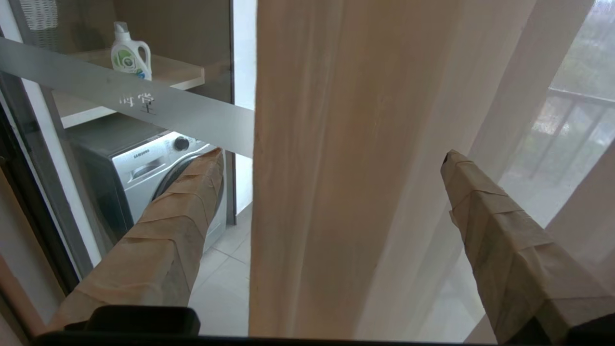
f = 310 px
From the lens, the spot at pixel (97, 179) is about 112.9 cm away.
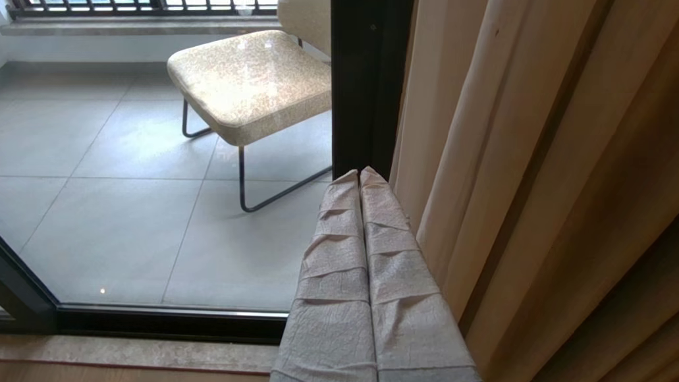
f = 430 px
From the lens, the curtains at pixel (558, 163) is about 35.4 cm away.
